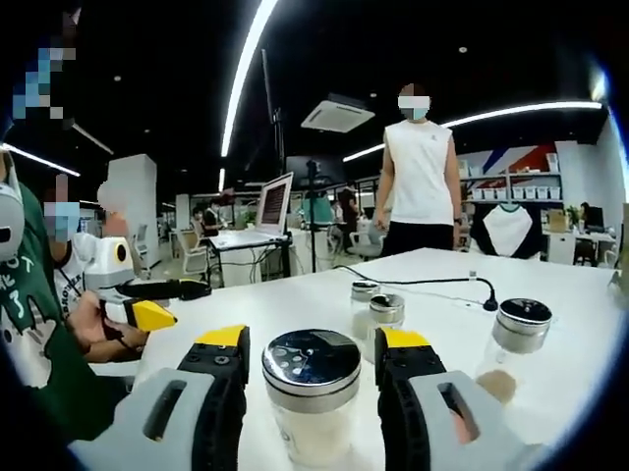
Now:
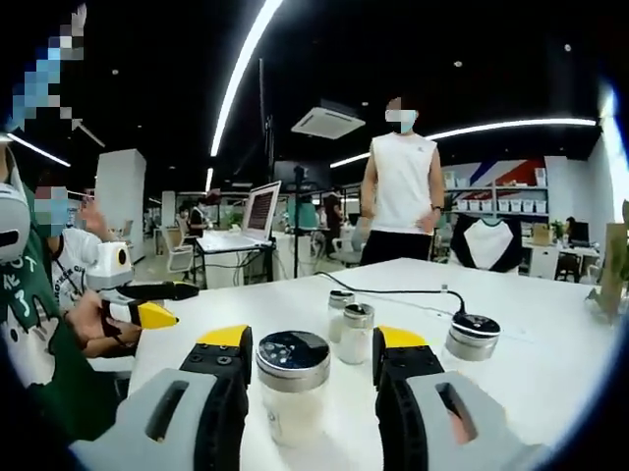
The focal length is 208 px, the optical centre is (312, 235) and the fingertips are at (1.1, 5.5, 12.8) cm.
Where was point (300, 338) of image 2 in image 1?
[320, 337]
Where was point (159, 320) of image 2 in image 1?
[157, 320]
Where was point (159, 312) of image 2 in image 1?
[156, 311]
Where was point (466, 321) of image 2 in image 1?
[514, 306]
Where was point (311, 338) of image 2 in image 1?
[332, 336]
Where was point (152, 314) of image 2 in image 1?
[149, 313]
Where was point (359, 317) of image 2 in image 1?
[387, 310]
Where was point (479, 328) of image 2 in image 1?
[528, 313]
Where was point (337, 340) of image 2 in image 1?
[363, 336]
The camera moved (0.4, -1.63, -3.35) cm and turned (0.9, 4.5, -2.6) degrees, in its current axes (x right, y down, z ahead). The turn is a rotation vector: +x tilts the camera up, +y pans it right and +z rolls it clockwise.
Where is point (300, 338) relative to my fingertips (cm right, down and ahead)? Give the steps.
In image 1: (320, 337)
Lens distortion: small
Corrected for the turn = (320, 337) rotated by (-0.9, -4.5, 2.6) degrees = (299, 341)
Shift in y = 341 - 338 = 3 px, too small to triangulate
Depth ≈ 14.5 cm
Right of the camera ≈ -0.9 cm
Down from the camera ≈ 7.9 cm
Offset = (right, down, depth) - fingertips = (-0.9, 7.9, 14.5) - (1.1, 5.5, 12.8) = (-2.0, 2.4, 1.7) cm
Would the fingertips close on that exact spot? no
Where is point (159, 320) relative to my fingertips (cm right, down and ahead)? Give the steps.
In image 1: (157, 320)
Lens distortion: significant, but it mostly cancels in the depth
Corrected for the turn = (157, 320) rotated by (-0.9, -4.5, 2.6) degrees = (125, 322)
Shift in x = 125 - 159 = -34 px
Pixels from centre = 125 - 312 = -187 px
Depth = (focal length × move right - pixels from centre × move ahead) / shift = (208 × 0.4 - (-187) × (-3.35)) / (-34) = (83.2 - 626.45) / (-34) = -543.25 / (-34) = 16.0 cm
Right of the camera ≈ -16.0 cm
Down from the camera ≈ 9.0 cm
Offset = (right, down, depth) - fingertips = (-16.0, 9.0, 16.0) - (1.1, 5.5, 12.8) = (-17.1, 3.5, 3.2) cm
Would the fingertips close on that exact spot? no
